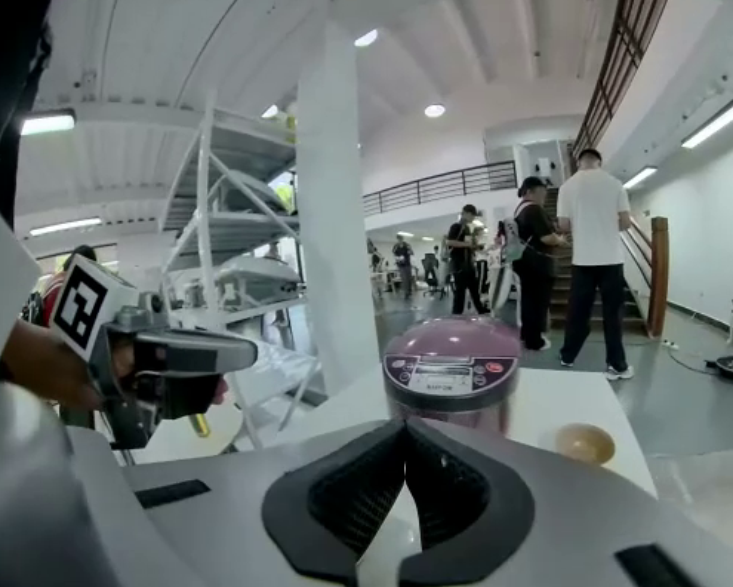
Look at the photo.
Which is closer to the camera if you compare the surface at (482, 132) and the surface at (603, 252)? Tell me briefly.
Should be the surface at (603, 252).
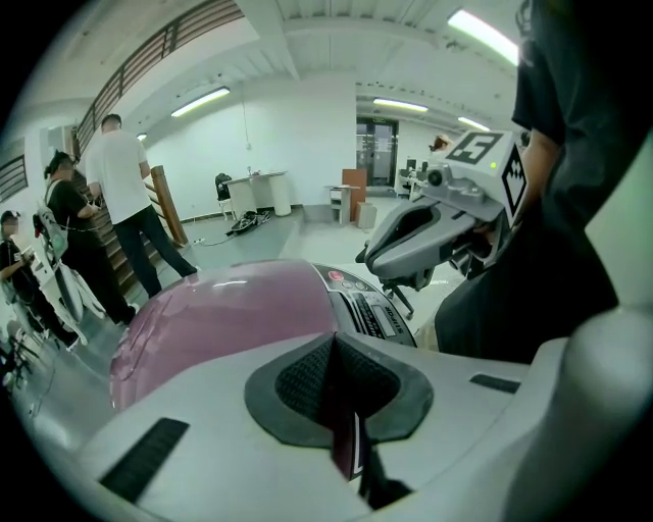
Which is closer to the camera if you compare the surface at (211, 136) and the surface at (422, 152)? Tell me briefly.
Should be the surface at (211, 136).
